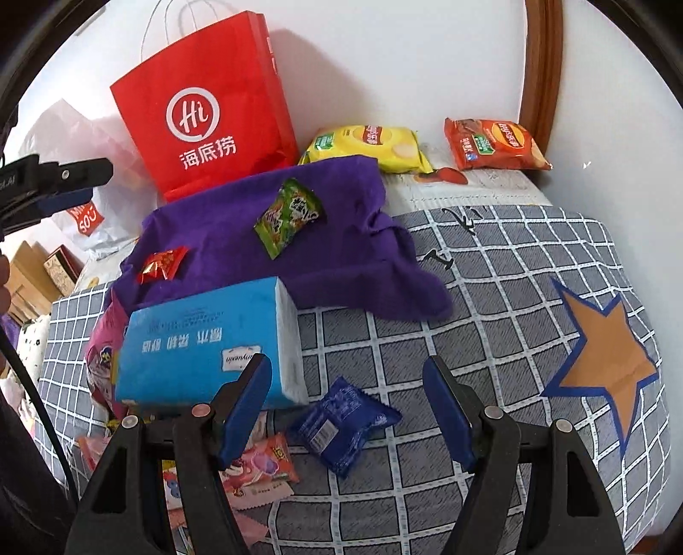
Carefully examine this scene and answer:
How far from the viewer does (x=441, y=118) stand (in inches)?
15.24

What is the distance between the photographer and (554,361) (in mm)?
162

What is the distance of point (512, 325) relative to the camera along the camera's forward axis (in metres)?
0.19

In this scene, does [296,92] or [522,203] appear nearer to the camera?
[522,203]

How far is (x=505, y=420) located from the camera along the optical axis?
0.07 meters

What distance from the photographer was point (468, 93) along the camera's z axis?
344 millimetres

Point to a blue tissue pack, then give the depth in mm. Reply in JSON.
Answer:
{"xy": [205, 340], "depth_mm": 154}

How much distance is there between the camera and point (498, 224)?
10.31 inches

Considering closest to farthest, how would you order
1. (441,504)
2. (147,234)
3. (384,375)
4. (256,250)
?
1. (441,504)
2. (384,375)
3. (256,250)
4. (147,234)

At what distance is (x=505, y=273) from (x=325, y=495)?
0.809 feet

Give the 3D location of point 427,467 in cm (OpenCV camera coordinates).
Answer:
(5.5, 11.9, 14.2)

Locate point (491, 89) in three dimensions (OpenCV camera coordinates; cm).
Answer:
(27.3, -37.9, 33.2)

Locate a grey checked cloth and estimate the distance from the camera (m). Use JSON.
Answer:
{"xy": [491, 299], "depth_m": 0.209}

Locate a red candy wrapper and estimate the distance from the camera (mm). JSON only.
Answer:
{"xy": [161, 264], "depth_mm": 256}

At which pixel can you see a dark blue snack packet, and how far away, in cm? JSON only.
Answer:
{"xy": [341, 427], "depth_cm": 15.4}

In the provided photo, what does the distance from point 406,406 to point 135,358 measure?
0.21 metres

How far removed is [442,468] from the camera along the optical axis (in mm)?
140

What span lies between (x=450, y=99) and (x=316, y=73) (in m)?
0.24

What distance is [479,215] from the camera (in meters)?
0.27

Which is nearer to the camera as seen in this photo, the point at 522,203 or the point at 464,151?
the point at 522,203

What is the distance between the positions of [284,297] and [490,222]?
0.781ft
